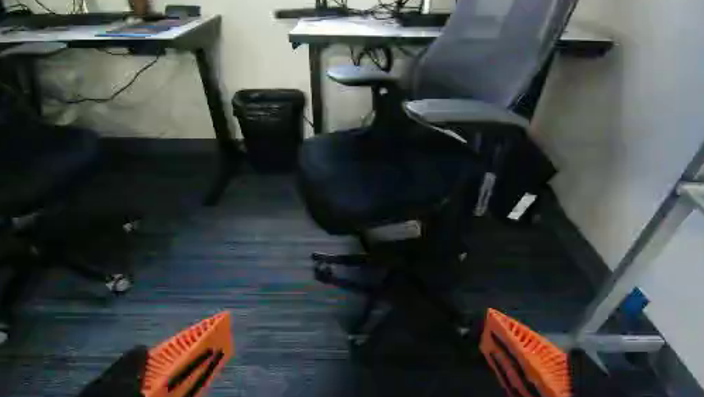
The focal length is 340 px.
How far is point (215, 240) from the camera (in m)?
1.498
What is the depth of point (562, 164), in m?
1.590
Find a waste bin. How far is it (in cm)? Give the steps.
Location: (270, 115)
Edge pixels: (269, 89), (269, 171)
Apparent size = 171 - 89 = 82 px
Real size: about 43.8 cm
Distance from the camera = focal length * real size / apparent size = 340 * 43.8 / 82 = 181.6 cm
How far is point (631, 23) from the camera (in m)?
1.181
